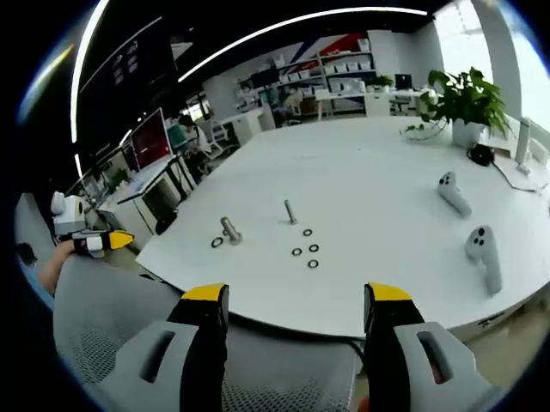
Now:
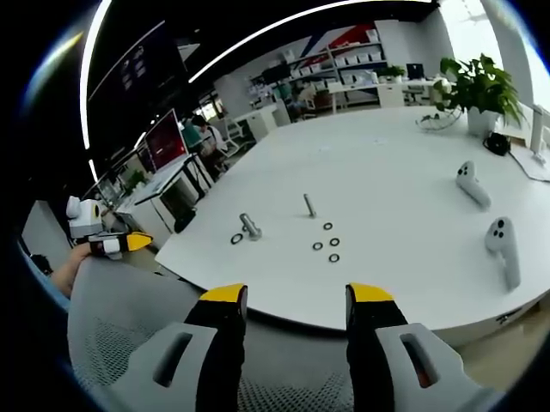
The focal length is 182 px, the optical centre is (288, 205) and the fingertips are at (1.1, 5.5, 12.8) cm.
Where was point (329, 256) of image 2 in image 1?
[308, 262]
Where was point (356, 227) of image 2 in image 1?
[335, 234]
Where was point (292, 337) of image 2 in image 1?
[273, 341]
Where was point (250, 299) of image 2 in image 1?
[231, 301]
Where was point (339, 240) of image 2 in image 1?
[318, 247]
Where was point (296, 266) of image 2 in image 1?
[275, 271]
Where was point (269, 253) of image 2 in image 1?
[249, 258]
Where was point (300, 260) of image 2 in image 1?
[278, 265]
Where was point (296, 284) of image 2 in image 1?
[275, 289]
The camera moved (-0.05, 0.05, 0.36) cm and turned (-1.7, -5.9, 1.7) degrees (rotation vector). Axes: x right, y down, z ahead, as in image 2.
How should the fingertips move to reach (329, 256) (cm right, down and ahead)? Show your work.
In image 1: (308, 262)
Lens distortion: small
Without the rotation = (308, 262) rotated by (1.7, 5.9, -1.7) degrees = (329, 256)
Parallax in x = 329 - 329 = 0 px, too small to triangulate
Depth by eye ≈ 30.9 cm
Right of the camera ≈ 7.3 cm
Down from the camera ≈ 9.0 cm
Offset = (right, down, depth) - fingertips = (7.3, 9.0, 30.9) - (1.1, 5.5, 12.8) = (6.2, 3.5, 18.1) cm
Would closing now pinch that exact spot? no
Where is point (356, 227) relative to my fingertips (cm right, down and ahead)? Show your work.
In image 1: (335, 234)
Lens distortion: small
Without the rotation = (335, 234) rotated by (1.7, 5.9, -1.7) degrees = (356, 228)
Parallax in y = 228 - 227 = 1 px, too small to triangulate
Depth by eye ≈ 33.5 cm
Right of the camera ≈ 13.2 cm
Down from the camera ≈ 4.3 cm
Offset = (right, down, depth) - fingertips = (13.2, 4.3, 33.5) - (1.1, 5.5, 12.8) = (12.1, -1.2, 20.7) cm
Would closing now pinch that exact spot? no
